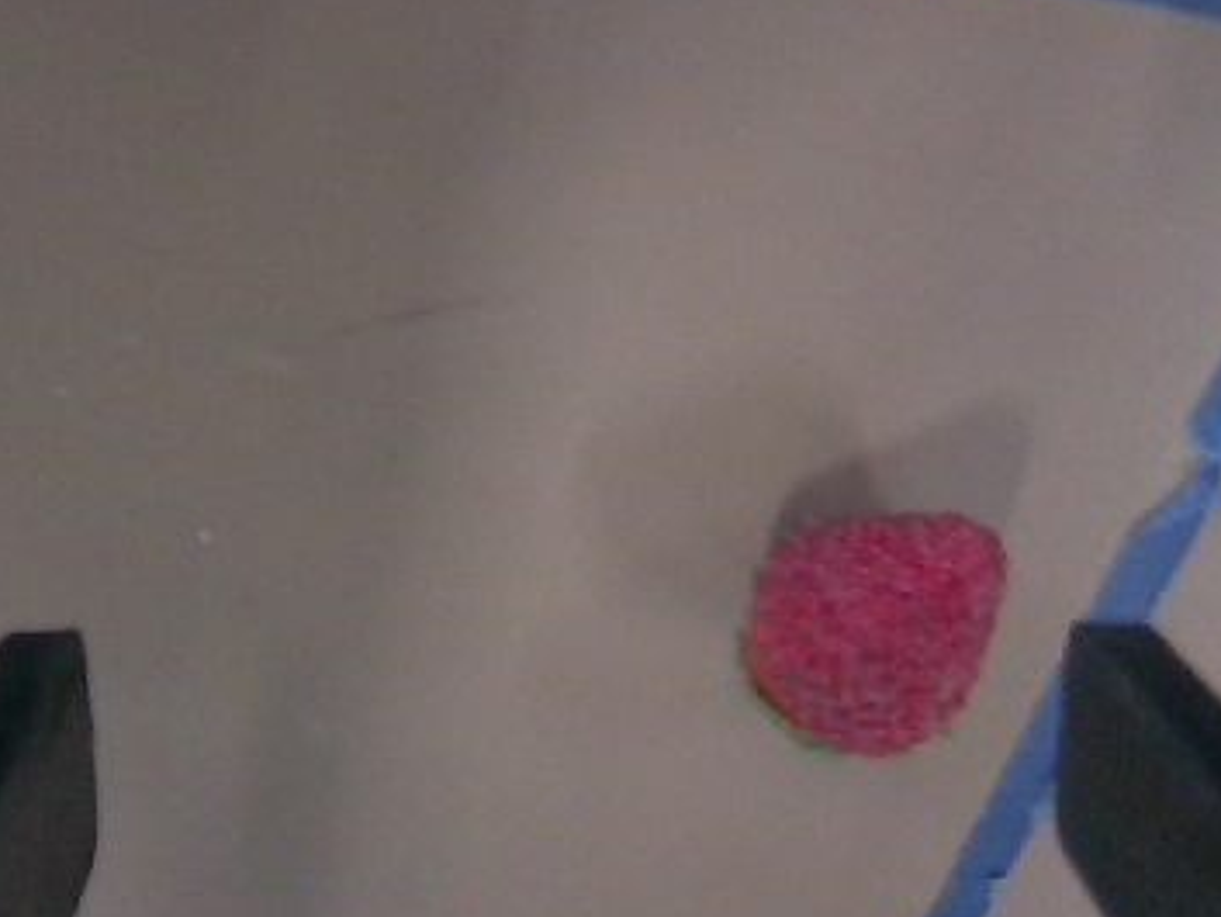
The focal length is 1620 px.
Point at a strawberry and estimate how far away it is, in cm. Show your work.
Pixel: (876, 607)
Edge pixels: (832, 746), (900, 517)
Size in pixels = √((900 - 832)² + (746 - 517)²) = 239 px
Physical size ≈ 3.1 cm
Distance from the camera = focal length · physical size / size in pixels = 1620 · 3.1 / 239 = 21.0 cm
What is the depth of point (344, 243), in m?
0.200
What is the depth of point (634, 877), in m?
0.256
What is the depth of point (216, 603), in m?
0.227
